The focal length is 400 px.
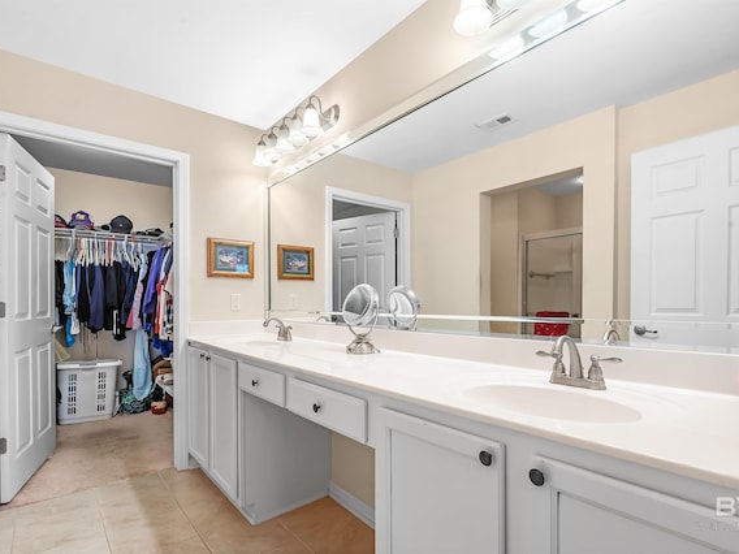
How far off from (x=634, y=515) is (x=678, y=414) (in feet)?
0.98

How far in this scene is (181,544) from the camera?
1740mm

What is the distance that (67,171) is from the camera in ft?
12.7

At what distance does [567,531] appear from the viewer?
68 centimetres

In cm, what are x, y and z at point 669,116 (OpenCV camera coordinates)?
(79, -42, 101)

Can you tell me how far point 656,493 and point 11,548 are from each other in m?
2.41

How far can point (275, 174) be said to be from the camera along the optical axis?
282 centimetres

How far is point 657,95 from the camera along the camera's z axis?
1.03 meters

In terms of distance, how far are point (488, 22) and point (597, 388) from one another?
1.21 m

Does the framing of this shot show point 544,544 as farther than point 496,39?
No

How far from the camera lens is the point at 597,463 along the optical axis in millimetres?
645

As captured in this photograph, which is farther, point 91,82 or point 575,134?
point 91,82

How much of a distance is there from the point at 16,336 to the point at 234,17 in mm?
1974

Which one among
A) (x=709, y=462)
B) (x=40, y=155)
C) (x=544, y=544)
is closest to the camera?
(x=709, y=462)

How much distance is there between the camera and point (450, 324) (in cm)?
164

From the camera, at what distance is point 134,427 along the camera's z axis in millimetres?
3328

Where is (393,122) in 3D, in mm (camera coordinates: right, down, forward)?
(117, -728, 1873)

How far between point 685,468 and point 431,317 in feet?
3.94

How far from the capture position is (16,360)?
2182mm

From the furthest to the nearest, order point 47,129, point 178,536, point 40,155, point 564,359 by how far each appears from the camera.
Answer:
point 40,155 → point 47,129 → point 178,536 → point 564,359

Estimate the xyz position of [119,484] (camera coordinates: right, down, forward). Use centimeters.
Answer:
(-141, 117, 231)

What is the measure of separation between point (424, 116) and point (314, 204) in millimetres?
986

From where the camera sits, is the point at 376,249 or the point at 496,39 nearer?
the point at 496,39
